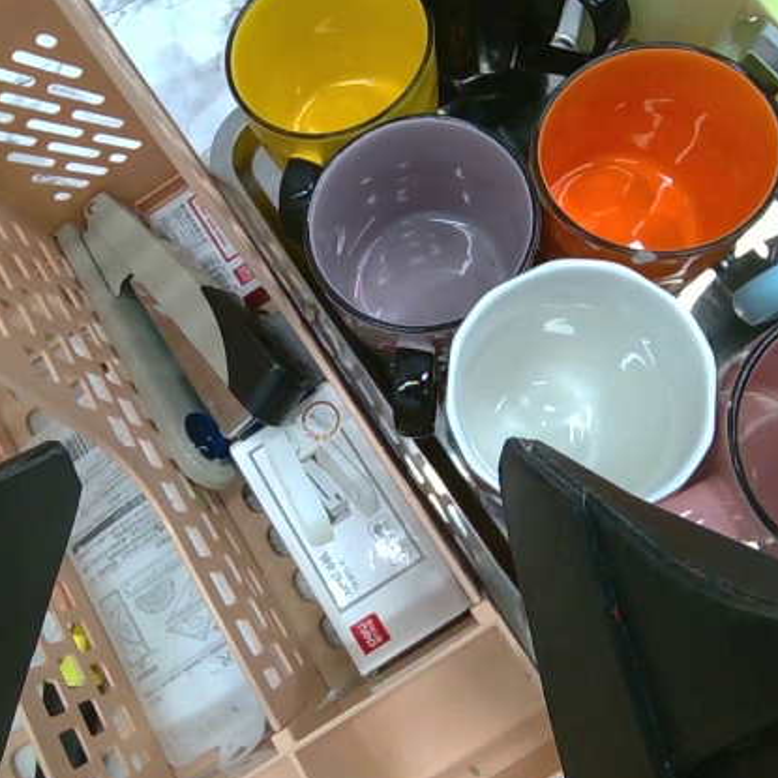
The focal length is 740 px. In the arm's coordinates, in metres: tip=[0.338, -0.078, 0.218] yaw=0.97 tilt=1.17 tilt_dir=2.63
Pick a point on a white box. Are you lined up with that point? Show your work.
White box: pixel (383, 582)
Where the gripper would land if lowered vertically: (379, 518)
Error right in the image ≈ 0.000 m
Error up in the image ≈ -0.025 m
Image right, in the arm's axes = (cos(yaw), sin(yaw)) = (cos(0.97), sin(0.97)) = (0.565, 0.825)
Image up, in the arm's axes = (-sin(yaw), cos(yaw)) = (-0.825, 0.565)
Move = error right · image right + error up · image up = 0.000 · (0.565, 0.825) + (-0.025) · (-0.825, 0.565) = (0.021, -0.014) m
Target = tip + move = (0.338, -0.078) + (0.021, -0.014) = (0.359, -0.092) m
Distance to move = √(0.021² + (-0.014)²) = 0.025 m
Lined up (within 0.02 m)? 0.025 ≥ 0.02, so no
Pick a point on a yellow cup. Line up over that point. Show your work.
Yellow cup: pixel (329, 45)
Where the gripper would land if lowered vertically: (379, 518)
Error right in the image ≈ -0.018 m
Error up in the image ≈ 0.224 m
Image right, in the arm's axes = (cos(yaw), sin(yaw)) = (cos(0.97), sin(0.97)) = (0.565, 0.825)
Image up, in the arm's axes = (-sin(yaw), cos(yaw)) = (-0.825, 0.565)
Move = error right · image right + error up · image up = -0.018 · (0.565, 0.825) + 0.224 · (-0.825, 0.565) = (-0.195, 0.112) m
Target = tip + move = (0.338, -0.078) + (-0.195, 0.112) = (0.143, 0.034) m
Distance to move = √((-0.195)² + 0.112²) = 0.225 m
Already lined up (within 0.02 m)? 0.225 ≥ 0.02, so no
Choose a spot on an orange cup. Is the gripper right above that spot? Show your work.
Orange cup: pixel (658, 145)
Where the gripper would land if lowered vertically: (379, 518)
Error right in the image ≈ 0.127 m
Error up in the image ≈ 0.158 m
Image right, in the arm's axes = (cos(yaw), sin(yaw)) = (cos(0.97), sin(0.97)) = (0.565, 0.825)
Image up, in the arm's axes = (-sin(yaw), cos(yaw)) = (-0.825, 0.565)
Move = error right · image right + error up · image up = 0.127 · (0.565, 0.825) + 0.158 · (-0.825, 0.565) = (-0.059, 0.194) m
Target = tip + move = (0.338, -0.078) + (-0.059, 0.194) = (0.279, 0.116) m
Distance to move = √((-0.059)² + 0.194²) = 0.203 m
Lined up (within 0.02 m)? 0.203 ≥ 0.02, so no
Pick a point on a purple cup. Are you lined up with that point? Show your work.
Purple cup: pixel (424, 214)
Where the gripper would land if lowered vertically: (379, 518)
Error right in the image ≈ 0.023 m
Error up in the image ≈ 0.142 m
Image right, in the arm's axes = (cos(yaw), sin(yaw)) = (cos(0.97), sin(0.97)) = (0.565, 0.825)
Image up, in the arm's axes = (-sin(yaw), cos(yaw)) = (-0.825, 0.565)
Move = error right · image right + error up · image up = 0.023 · (0.565, 0.825) + 0.142 · (-0.825, 0.565) = (-0.104, 0.099) m
Target = tip + move = (0.338, -0.078) + (-0.104, 0.099) = (0.234, 0.021) m
Distance to move = √((-0.104)² + 0.099²) = 0.144 m
Lined up (within 0.02 m)? 0.144 ≥ 0.02, so no
